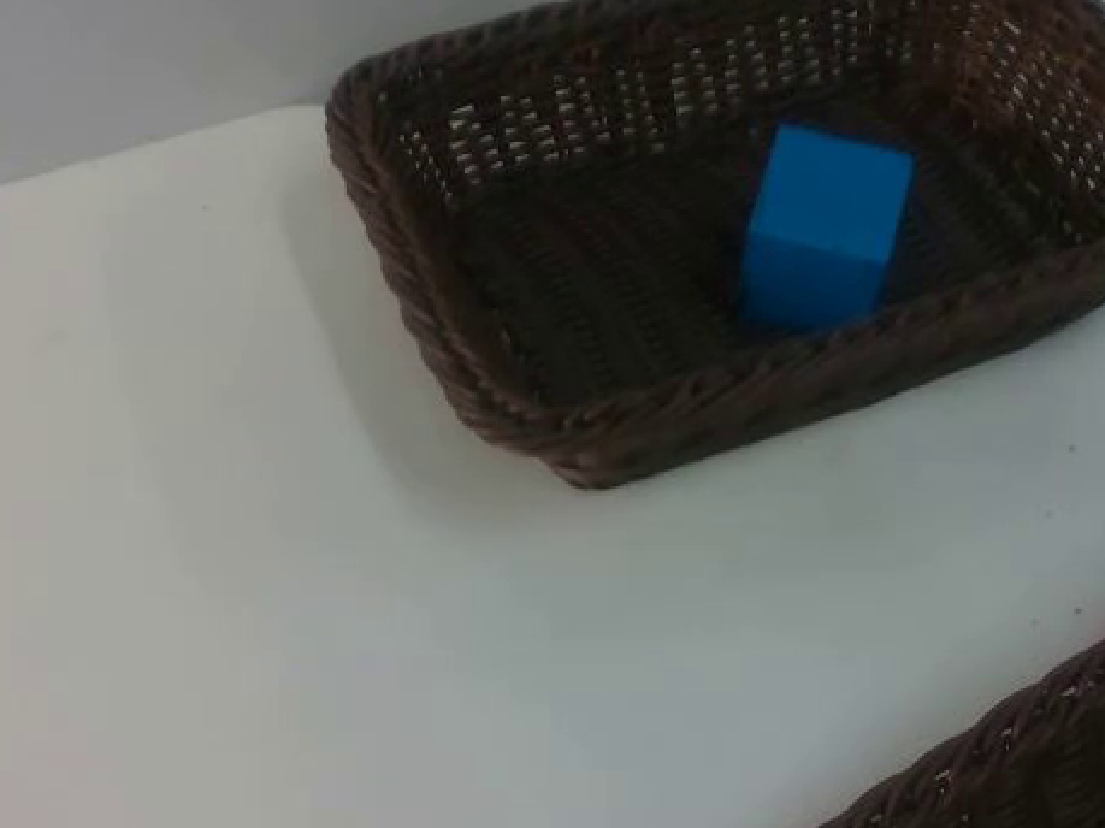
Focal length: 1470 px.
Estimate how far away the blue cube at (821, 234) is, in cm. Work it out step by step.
Actual size ≈ 4.9 cm
Edges: (752, 217), (892, 252)
Apparent size = √((892 − 752)² + (252 − 217)²) = 144 px
Distance from the camera = focal length × actual size ÷ apparent size = 1470 × 4.9 ÷ 144 = 50.0 cm
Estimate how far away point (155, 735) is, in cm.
46.9
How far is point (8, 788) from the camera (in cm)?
45.8
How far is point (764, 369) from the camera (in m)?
0.467
